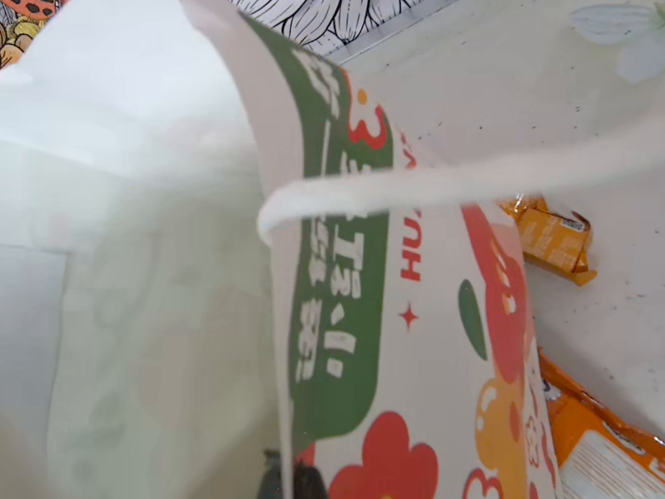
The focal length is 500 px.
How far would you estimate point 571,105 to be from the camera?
0.379 metres

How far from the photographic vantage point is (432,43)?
1.526 feet

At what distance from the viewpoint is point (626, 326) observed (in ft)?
1.047

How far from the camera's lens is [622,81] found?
365 millimetres

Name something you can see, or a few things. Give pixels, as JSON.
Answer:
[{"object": "white cord handle", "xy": [440, 190]}]

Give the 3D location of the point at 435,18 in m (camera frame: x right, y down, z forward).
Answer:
(0.097, -0.209, 0.473)

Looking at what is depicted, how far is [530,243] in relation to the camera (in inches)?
13.54

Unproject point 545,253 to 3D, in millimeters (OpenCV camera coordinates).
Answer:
(136, 1, 337)

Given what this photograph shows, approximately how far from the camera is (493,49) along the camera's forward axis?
1.408 ft

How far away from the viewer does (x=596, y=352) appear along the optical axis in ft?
1.058

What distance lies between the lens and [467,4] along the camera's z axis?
0.459 meters

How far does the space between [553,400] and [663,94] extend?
21.0 centimetres
